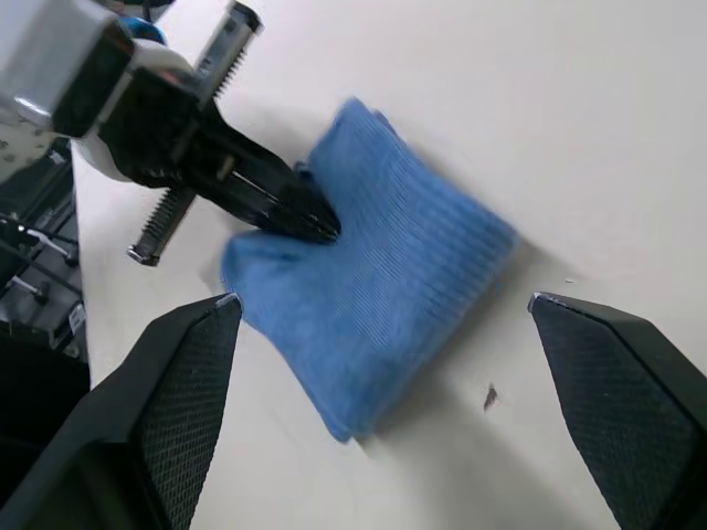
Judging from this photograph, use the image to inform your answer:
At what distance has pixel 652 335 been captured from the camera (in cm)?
7.2

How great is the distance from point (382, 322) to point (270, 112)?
17.5cm

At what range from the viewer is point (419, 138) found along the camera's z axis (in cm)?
19.0

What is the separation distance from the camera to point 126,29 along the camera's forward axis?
13.4 cm

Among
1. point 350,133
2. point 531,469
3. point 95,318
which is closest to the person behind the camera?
point 531,469

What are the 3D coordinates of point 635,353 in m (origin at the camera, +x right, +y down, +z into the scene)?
(0.045, 0.014, 0.067)

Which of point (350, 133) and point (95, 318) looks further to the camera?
point (95, 318)

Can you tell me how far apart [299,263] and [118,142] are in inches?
3.50

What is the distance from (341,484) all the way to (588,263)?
102mm

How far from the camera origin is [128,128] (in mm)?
173

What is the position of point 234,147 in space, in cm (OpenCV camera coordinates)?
(-4.9, -5.0, 18.2)

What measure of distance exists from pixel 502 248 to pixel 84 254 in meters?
0.298

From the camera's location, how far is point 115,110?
170 mm

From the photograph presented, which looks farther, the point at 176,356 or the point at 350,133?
the point at 350,133

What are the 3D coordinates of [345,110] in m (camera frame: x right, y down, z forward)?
(-0.003, -0.065, 0.183)

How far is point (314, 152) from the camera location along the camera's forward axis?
19.3 cm

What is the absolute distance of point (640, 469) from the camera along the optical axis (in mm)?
66

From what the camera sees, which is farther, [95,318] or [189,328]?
[95,318]

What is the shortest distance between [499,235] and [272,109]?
0.601 feet

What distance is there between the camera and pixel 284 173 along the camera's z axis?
182 millimetres

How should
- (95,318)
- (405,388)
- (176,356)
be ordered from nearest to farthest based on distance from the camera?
1. (176,356)
2. (405,388)
3. (95,318)

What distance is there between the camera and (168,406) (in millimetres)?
63

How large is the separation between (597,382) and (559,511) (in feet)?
0.154
